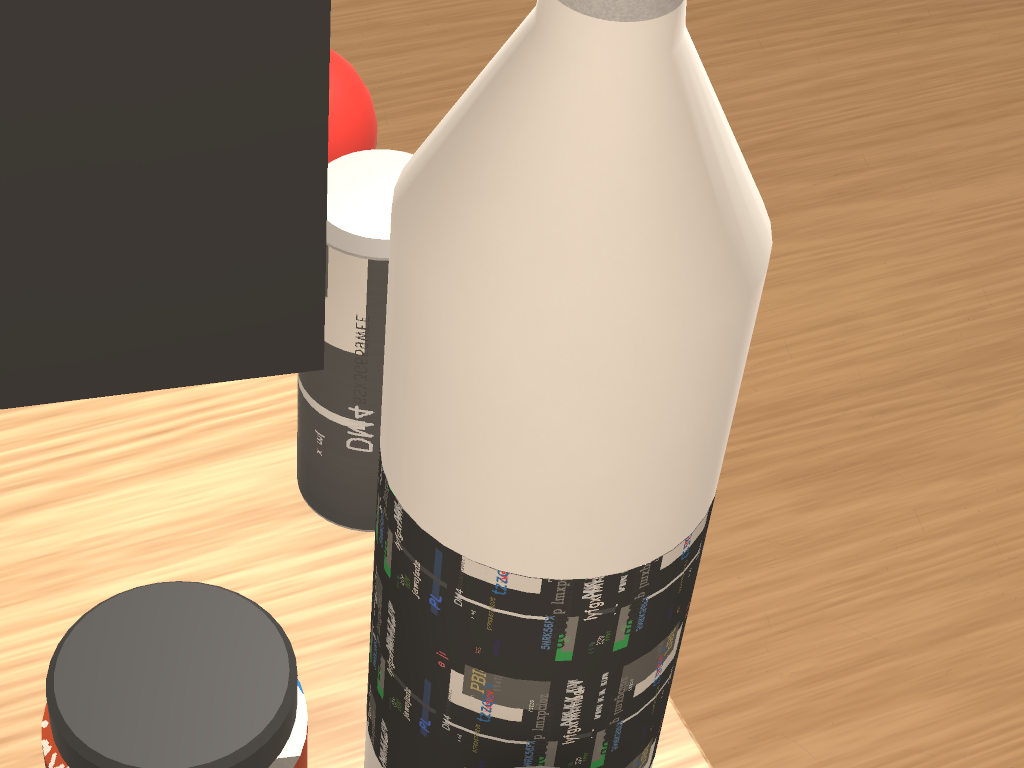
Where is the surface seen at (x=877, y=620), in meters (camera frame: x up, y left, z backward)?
(-0.180, -0.278, -1.446)

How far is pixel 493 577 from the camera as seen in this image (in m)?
0.464

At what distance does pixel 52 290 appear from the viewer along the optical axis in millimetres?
527

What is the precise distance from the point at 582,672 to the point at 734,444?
109.2 cm

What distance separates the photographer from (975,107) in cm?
194.5

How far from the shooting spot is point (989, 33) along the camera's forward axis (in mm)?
2047

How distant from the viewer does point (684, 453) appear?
0.444 m

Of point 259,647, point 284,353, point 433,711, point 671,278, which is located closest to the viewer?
point 671,278

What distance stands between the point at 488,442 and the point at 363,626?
22.3 cm

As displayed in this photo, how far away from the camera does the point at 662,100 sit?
396mm

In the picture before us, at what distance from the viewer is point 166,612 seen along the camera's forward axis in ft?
1.554

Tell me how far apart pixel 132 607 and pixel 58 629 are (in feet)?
0.551

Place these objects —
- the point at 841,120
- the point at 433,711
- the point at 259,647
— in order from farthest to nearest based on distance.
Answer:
the point at 841,120
the point at 433,711
the point at 259,647

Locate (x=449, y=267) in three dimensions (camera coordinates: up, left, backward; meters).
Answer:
(0.025, 0.014, -0.413)

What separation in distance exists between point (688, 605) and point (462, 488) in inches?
3.70

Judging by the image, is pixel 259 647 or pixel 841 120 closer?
pixel 259 647

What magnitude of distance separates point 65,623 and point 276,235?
0.577 feet

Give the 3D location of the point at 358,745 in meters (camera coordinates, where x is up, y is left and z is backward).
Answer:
(-0.115, 0.049, -0.607)

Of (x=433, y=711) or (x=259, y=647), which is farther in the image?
(x=433, y=711)

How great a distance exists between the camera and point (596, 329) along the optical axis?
40.6 centimetres

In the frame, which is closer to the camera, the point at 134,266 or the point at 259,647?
the point at 259,647

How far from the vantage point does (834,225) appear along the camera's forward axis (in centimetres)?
178.7

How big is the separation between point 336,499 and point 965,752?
2.739ft
